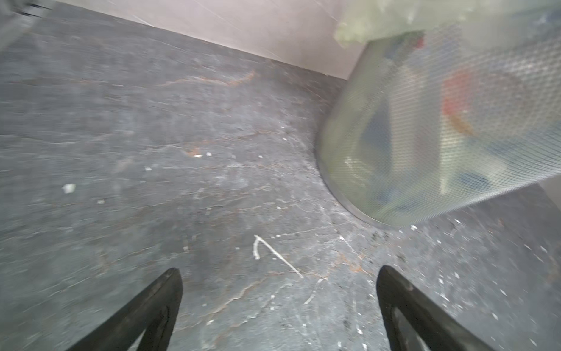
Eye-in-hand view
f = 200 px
the bin at pixel 427,137 ↔ the surface at 121,324 distance: 24.1 cm
proximity winner the bin at pixel 427,137 vs the surface at 91,109: the bin at pixel 427,137
farther target (the surface at 336,201, the surface at 213,183): the surface at 336,201
distance camera to the surface at 121,324: 6.7 cm
the surface at 132,103 distance from lens: 27.9 cm
Euclidean distance the surface at 336,201 to the surface at 132,103: 32.1 cm
lens-to-surface at 76,93 distance: 26.1 cm
